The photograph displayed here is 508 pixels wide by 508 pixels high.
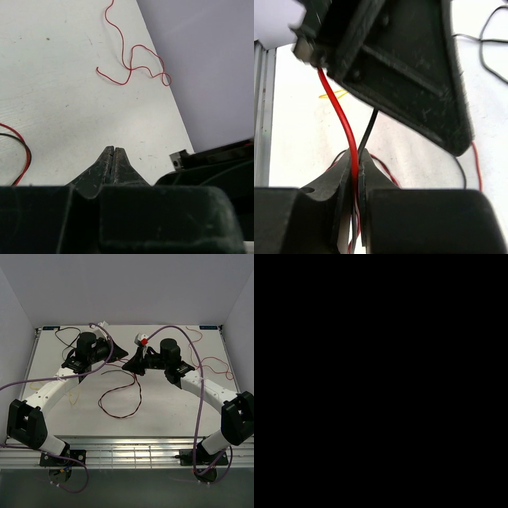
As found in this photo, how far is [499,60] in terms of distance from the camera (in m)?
0.488

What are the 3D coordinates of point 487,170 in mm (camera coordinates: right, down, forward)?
(182, 74, 365)

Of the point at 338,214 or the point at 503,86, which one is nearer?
the point at 338,214

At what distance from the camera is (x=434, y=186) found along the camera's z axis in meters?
0.360

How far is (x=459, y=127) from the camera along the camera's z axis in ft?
0.380

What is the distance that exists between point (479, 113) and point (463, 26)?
27.5 cm

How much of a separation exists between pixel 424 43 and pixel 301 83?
47.8 cm

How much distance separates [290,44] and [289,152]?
1.349 feet

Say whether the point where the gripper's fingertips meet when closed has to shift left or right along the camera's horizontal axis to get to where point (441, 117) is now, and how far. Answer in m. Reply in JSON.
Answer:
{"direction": "right", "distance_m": 0.050}

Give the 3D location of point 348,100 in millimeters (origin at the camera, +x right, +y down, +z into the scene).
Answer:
(-74, -61, 475)

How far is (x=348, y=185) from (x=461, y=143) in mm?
67

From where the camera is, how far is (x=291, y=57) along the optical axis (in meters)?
0.580

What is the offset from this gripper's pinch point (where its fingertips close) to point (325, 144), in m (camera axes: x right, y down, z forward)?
(-0.099, 0.017, 0.276)

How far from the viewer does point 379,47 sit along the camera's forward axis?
4.36 inches

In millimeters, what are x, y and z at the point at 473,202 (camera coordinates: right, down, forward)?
(15, 13, 35)

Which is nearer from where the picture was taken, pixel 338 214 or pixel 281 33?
pixel 338 214

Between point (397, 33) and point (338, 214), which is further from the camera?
point (397, 33)

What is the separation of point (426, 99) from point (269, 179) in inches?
15.48

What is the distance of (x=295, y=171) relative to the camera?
399 mm

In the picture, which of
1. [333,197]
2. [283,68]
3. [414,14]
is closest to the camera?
[333,197]

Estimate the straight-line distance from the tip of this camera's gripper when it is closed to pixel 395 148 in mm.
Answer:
260

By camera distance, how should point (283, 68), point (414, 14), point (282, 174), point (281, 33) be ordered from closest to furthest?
point (414, 14) → point (282, 174) → point (283, 68) → point (281, 33)

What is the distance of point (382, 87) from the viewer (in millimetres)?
117

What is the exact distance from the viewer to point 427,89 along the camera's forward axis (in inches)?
4.42

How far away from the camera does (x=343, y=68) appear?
0.106 meters

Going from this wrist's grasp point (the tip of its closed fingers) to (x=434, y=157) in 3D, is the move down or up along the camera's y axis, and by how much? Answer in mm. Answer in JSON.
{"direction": "down", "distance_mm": 38}

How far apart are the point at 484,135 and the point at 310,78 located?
41.9 centimetres
